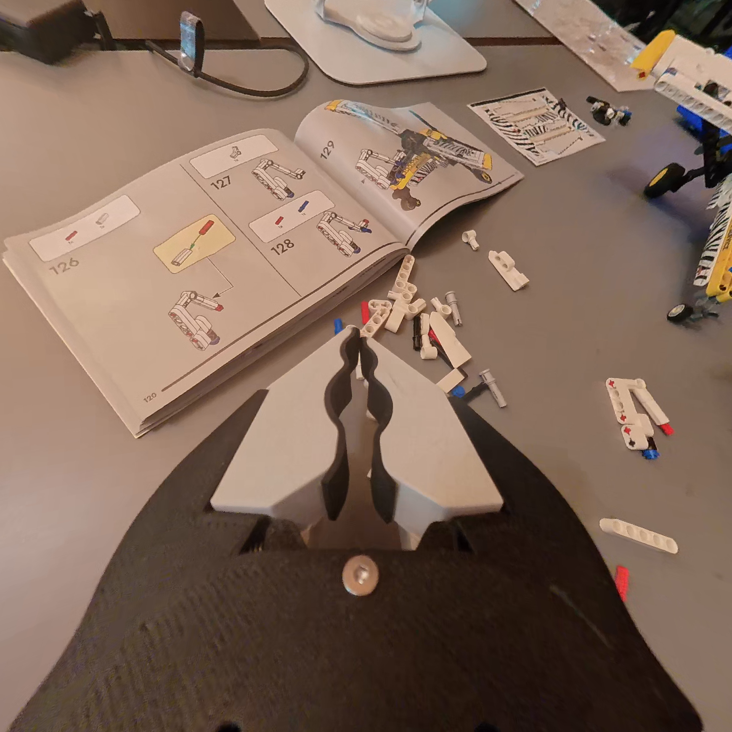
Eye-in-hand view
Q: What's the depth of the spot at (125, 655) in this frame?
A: Somewhere near 4.2 centimeters.
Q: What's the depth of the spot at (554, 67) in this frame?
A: Somewhere near 41.9 centimeters.
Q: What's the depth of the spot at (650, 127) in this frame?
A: Somewhere near 40.3 centimeters.
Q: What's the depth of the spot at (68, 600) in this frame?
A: Somewhere near 11.5 centimeters.
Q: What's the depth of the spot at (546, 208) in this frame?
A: Somewhere near 28.2 centimeters.
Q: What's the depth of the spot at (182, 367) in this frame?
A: Somewhere near 14.5 centimeters.
